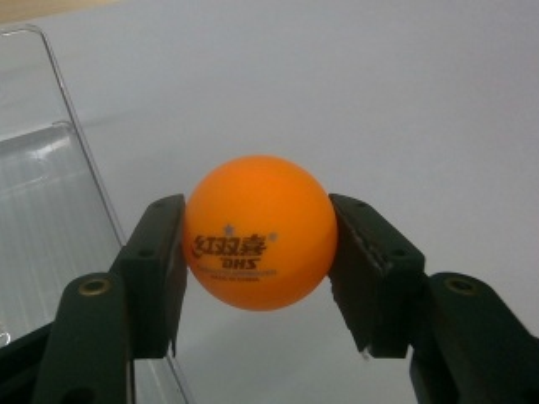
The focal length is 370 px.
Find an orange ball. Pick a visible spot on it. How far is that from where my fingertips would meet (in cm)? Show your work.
Where the fingertips would meet: at (252, 226), depth ≈ 11.4 cm
Orange ball: at (258, 243), depth ≈ 6.9 cm
Ahead = object depth - fingertip depth = 6.9 - 11.4 = -4.5 cm
Right of the fingertips ≈ -0.3 cm
Down from the fingertips ≈ 0.0 cm
Total distance = sqrt(ahead^2 + right^2 + down^2) = sqrt((-4.5)^2 + (-0.3)^2 + 0.0^2) = 4.5 cm
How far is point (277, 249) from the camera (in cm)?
6.9
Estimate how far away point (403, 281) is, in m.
0.063
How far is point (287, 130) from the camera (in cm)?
27.7
